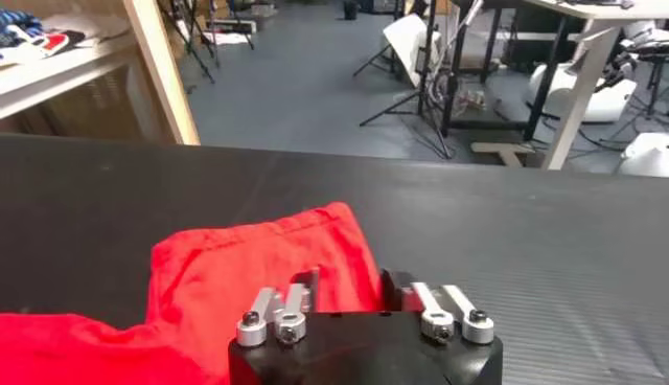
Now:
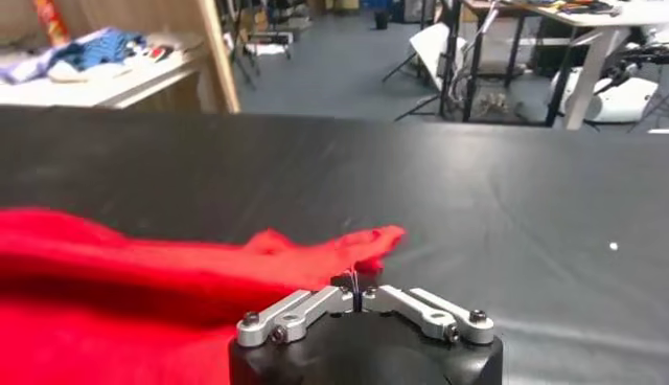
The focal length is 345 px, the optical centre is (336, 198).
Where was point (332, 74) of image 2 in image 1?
[300, 67]
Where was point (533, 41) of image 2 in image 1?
[507, 35]
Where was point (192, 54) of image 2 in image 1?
[113, 45]
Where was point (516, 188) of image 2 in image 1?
out of view
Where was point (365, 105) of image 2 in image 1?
[336, 101]
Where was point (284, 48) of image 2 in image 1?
[247, 38]
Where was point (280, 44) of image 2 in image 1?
[242, 33]
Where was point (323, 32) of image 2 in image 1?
[289, 22]
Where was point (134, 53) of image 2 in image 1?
[19, 41]
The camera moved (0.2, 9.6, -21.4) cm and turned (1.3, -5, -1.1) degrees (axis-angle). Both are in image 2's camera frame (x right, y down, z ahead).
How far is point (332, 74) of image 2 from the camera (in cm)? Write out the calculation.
In image 1: (300, 67)
Lens distortion: small
Without the rotation = (300, 67) rotated by (-1.3, 5, 1.1) degrees = (333, 76)
Shift in y = 76 − 74 = 2 px, too small to triangulate
Depth ≈ 354.2 cm
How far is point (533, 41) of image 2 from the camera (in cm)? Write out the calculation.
In image 1: (507, 35)
Lens distortion: small
Without the rotation = (507, 35) rotated by (-1.3, 5, 1.1) degrees = (547, 40)
Shift in x = 547 − 533 = 14 px
Pixels from centre = 547 − 336 = 211 px
Depth = (focal length × move right − pixels from centre × move ahead) / shift = (345 × 0.2 − 211 × (-21.4)) / 14 = (69 − (-4515.4)) / 14 = 4584.4 / 14 = 327.5 cm
